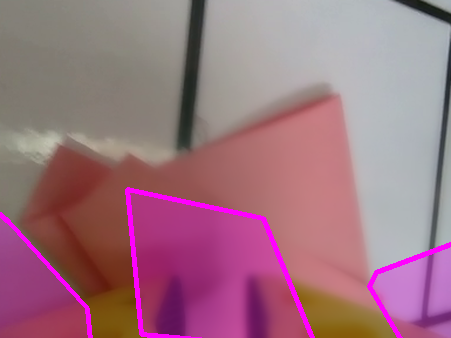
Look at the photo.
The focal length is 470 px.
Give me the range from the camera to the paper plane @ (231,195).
10.2 cm.
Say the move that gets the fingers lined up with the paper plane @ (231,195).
Right: 0.4 cm, then up: 1.3 cm.
